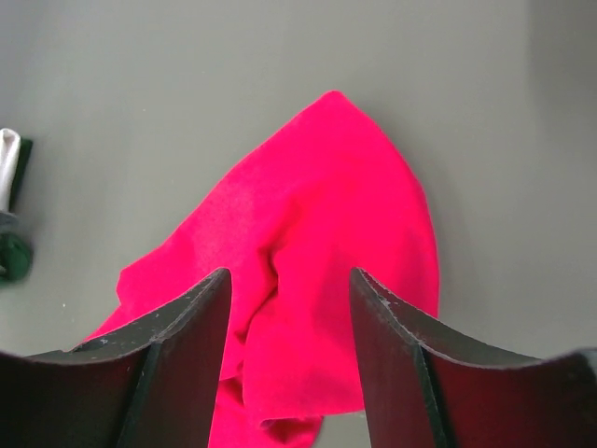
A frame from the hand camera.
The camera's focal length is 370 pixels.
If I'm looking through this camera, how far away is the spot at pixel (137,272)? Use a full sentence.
Seen from the camera, the spot at pixel (137,272) lies at a depth of 288 millimetres.
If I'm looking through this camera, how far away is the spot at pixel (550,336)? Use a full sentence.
Seen from the camera, the spot at pixel (550,336) lies at a depth of 212 millimetres.
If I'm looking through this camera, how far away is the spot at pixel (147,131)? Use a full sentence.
Seen from the camera, the spot at pixel (147,131) lies at a depth of 371 millimetres.
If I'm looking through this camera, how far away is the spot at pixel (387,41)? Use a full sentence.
Seen from the camera, the spot at pixel (387,41) lies at a depth of 299 millimetres.
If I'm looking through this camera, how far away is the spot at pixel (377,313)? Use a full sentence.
Seen from the camera, the spot at pixel (377,313) lies at a depth of 101 millimetres.
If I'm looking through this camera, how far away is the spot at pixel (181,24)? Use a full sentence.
Seen from the camera, the spot at pixel (181,24) lies at a depth of 394 millimetres.
